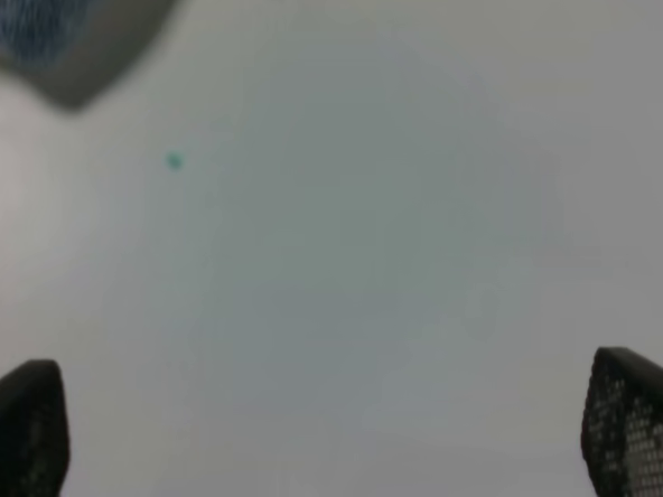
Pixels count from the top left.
from the fingertips, is the towel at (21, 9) under 50 centimetres away
yes
